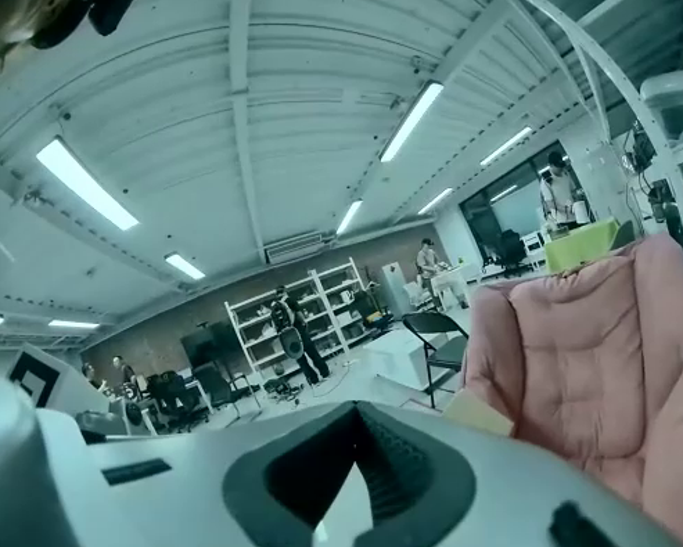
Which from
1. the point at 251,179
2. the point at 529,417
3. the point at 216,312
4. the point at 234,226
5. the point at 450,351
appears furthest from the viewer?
the point at 216,312

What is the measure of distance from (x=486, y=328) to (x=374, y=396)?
178.4 cm

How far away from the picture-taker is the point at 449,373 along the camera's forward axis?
1.685 m

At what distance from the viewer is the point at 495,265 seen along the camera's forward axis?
4.539 m

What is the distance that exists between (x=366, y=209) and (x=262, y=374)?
4.414 metres

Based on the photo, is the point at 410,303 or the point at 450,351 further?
the point at 410,303

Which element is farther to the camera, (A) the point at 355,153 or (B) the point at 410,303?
(B) the point at 410,303

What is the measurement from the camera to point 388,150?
2.460 metres

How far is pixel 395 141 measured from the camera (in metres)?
2.329

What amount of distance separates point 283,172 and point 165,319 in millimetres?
4212

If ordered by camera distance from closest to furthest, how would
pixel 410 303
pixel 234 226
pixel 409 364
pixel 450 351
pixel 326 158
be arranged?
pixel 450 351 → pixel 409 364 → pixel 326 158 → pixel 234 226 → pixel 410 303

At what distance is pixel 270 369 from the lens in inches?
159.56

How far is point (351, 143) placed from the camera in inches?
105.28

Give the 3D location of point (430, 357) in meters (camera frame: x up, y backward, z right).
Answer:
(-0.617, -1.382, 0.656)

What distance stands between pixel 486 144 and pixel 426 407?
14.966 feet

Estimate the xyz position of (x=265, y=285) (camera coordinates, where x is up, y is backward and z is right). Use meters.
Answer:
(-0.273, -4.838, -1.810)

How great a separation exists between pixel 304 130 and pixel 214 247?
105.20 inches

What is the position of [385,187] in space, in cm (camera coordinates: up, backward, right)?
(182.7, -425.8, 91.2)

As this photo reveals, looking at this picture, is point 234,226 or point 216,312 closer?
point 234,226

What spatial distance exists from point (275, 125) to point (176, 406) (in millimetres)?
4557

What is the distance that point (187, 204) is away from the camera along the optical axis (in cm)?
238.9

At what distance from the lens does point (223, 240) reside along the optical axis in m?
3.607

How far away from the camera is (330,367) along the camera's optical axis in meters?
3.629
